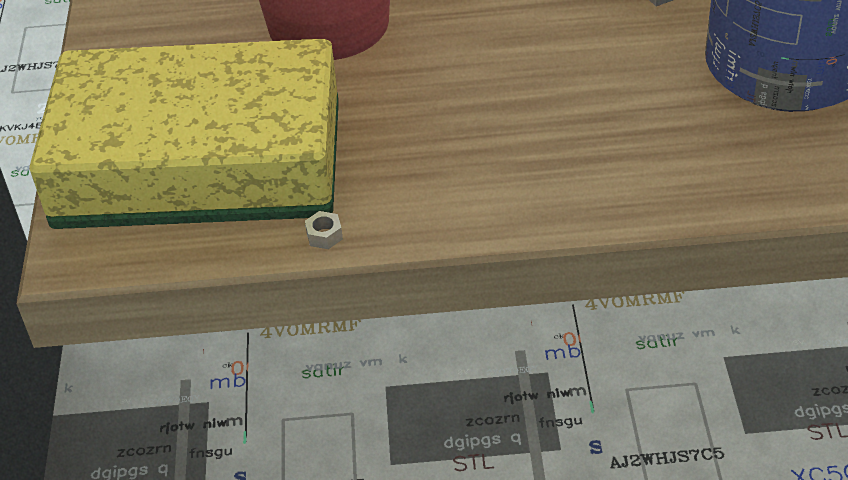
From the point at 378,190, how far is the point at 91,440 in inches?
41.97

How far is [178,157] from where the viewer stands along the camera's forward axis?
523 mm

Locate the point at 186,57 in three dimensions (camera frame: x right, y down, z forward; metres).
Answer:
(-0.096, -0.074, 0.565)

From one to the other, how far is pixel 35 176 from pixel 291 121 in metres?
0.098

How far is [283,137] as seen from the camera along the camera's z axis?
528 millimetres

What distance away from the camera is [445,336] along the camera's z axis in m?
1.611

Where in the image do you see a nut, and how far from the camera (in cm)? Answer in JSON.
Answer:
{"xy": [320, 224], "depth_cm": 53.8}

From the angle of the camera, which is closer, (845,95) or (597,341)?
(845,95)

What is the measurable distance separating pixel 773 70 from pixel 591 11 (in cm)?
10.3

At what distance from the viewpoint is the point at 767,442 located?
1486 millimetres

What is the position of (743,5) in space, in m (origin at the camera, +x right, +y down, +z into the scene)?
(0.124, -0.091, 0.543)

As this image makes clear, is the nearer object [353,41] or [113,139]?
[113,139]

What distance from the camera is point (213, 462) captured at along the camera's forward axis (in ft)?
4.936

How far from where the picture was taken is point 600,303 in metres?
1.633

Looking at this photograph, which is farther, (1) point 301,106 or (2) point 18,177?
(2) point 18,177

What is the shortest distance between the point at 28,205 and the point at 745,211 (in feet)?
4.634

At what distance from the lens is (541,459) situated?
58.49 inches

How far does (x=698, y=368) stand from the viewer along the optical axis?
1.560 meters
